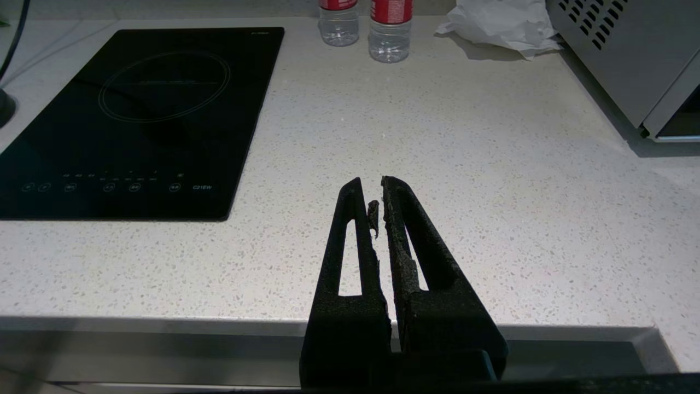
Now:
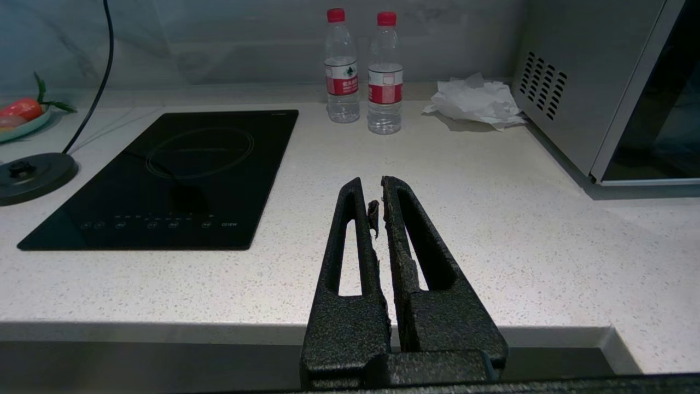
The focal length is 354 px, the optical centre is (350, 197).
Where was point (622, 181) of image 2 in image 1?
[683, 137]
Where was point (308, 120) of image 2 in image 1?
[296, 41]
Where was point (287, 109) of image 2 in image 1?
[270, 26]
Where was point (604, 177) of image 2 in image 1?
[661, 132]
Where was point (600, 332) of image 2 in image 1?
[639, 331]
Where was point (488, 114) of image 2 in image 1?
[517, 37]
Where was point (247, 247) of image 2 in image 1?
[225, 217]
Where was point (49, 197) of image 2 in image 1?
out of view
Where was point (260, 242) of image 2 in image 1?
[240, 210]
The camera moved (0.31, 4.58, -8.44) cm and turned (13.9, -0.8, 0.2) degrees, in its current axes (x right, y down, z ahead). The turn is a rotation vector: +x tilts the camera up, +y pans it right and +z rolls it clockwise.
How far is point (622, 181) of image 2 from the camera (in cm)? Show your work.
In image 1: (683, 137)
Lens distortion: small
Corrected for the turn = (683, 137) rotated by (-13.9, 0.8, -0.2) degrees = (688, 222)
Disparity in x = 688 - 622 = 66 px
Pixels from centre = 688 - 350 = 338 px
Depth = (focal length * move right - pixels from centre * move ahead) / disparity = (354 * 0.31 - 338 * (-8.44)) / 66 = (109.74 - (-2852.72)) / 66 = 2962.46 / 66 = 44.9 cm
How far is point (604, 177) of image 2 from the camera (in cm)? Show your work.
In image 1: (661, 132)
Lens distortion: small
Corrected for the turn = (661, 132) rotated by (-13.9, 0.8, -0.2) degrees = (665, 217)
Disparity in x = 665 - 604 = 61 px
Pixels from centre = 665 - 350 = 315 px
Depth = (focal length * move right - pixels from centre * move ahead) / disparity = (354 * 0.31 - 315 * (-8.44)) / 61 = (109.74 - (-2658.6)) / 61 = 2768.34 / 61 = 45.4 cm
